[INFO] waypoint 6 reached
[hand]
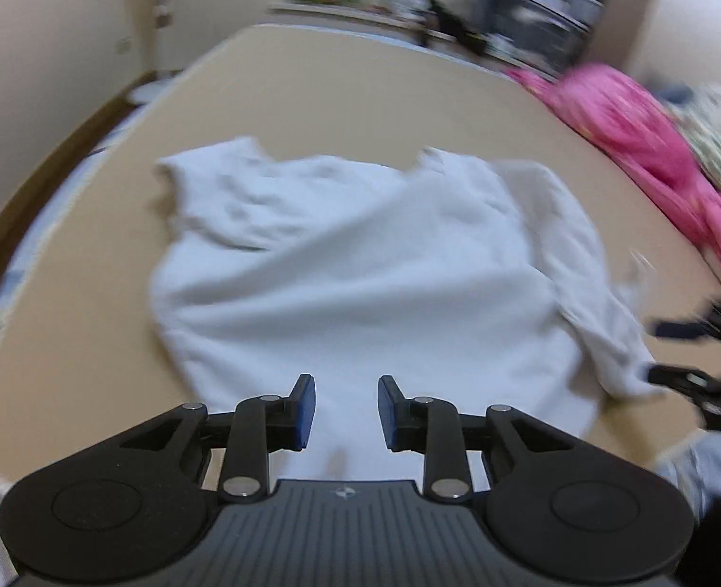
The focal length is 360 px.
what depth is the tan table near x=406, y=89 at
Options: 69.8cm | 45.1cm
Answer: 69.8cm
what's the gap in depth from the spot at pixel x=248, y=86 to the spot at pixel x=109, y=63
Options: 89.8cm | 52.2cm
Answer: 52.2cm
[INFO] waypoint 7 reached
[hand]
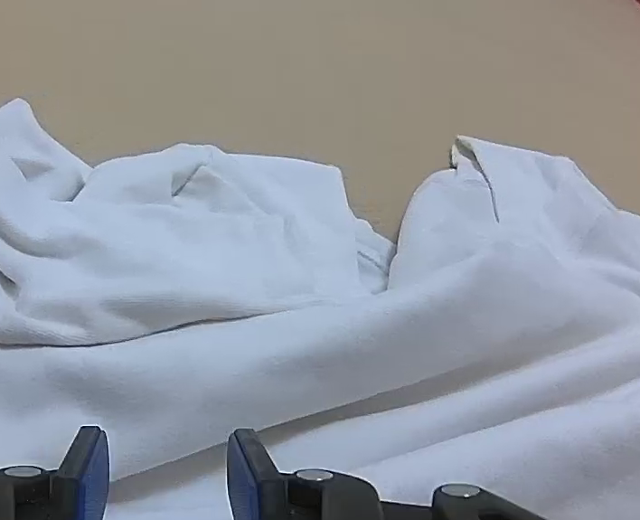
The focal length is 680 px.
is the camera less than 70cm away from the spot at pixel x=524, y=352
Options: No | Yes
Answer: Yes
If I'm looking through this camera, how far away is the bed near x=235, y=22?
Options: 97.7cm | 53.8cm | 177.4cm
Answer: 53.8cm
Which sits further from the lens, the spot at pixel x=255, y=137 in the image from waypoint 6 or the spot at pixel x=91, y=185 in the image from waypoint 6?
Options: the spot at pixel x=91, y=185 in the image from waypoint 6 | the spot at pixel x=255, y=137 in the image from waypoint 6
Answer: the spot at pixel x=255, y=137 in the image from waypoint 6
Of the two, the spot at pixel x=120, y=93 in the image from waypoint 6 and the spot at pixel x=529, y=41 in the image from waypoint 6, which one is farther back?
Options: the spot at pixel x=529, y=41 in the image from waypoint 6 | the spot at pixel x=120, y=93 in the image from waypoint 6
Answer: the spot at pixel x=529, y=41 in the image from waypoint 6
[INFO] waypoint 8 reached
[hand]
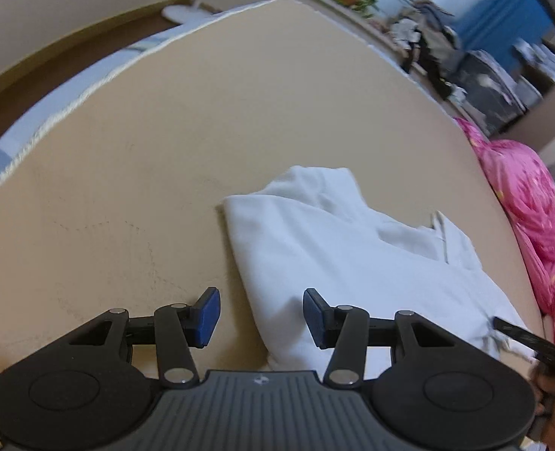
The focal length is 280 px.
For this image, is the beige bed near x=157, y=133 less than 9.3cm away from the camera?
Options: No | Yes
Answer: No
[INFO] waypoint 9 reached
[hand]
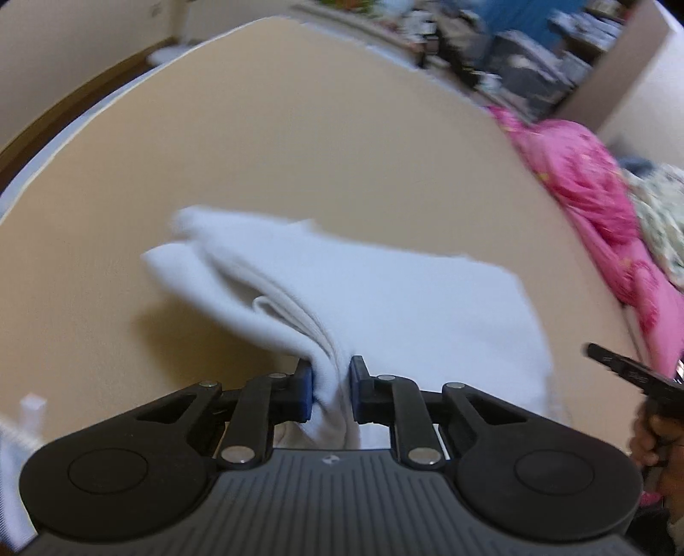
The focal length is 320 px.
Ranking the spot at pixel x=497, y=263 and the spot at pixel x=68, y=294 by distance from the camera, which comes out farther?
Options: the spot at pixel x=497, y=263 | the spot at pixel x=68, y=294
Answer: the spot at pixel x=497, y=263
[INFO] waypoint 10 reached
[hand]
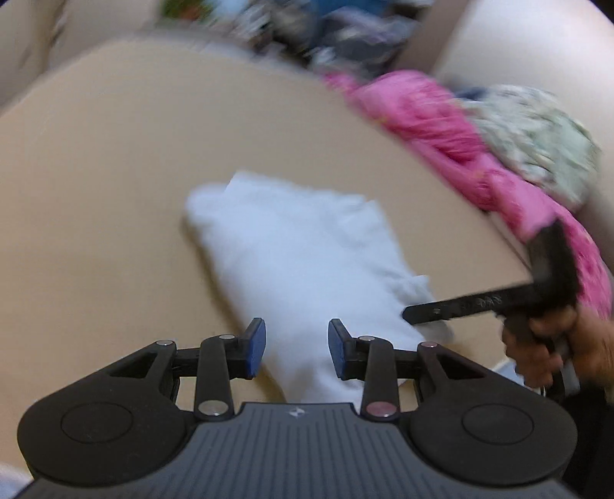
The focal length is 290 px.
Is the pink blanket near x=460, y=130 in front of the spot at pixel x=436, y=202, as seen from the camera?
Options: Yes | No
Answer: No
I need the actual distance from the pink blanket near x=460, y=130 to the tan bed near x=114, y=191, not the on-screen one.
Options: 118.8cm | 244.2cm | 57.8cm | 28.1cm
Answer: 118.8cm
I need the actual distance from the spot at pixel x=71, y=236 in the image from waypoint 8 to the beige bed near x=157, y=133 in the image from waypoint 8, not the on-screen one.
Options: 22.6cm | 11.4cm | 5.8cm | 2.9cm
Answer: 11.4cm
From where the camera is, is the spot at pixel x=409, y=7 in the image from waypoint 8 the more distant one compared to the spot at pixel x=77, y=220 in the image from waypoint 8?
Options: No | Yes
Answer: Yes
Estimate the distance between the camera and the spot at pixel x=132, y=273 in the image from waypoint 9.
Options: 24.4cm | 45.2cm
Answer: 24.4cm
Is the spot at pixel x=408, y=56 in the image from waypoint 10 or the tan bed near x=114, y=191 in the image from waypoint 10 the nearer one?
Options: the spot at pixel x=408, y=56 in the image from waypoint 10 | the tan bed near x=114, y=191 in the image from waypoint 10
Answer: the tan bed near x=114, y=191 in the image from waypoint 10
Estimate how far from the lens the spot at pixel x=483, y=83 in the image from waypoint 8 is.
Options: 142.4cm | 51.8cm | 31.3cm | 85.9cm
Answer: 142.4cm
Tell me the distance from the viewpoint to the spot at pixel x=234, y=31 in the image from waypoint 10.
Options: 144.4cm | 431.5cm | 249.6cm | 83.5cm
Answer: 144.4cm
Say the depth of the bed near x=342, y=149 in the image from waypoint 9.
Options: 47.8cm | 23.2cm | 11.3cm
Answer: 47.8cm
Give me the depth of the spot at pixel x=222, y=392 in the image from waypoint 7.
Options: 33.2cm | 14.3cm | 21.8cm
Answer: 21.8cm
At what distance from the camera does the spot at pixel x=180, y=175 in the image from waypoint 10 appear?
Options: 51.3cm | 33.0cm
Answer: 33.0cm
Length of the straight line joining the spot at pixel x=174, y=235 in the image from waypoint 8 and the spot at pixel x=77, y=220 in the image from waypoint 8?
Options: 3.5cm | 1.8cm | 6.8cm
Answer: 6.8cm
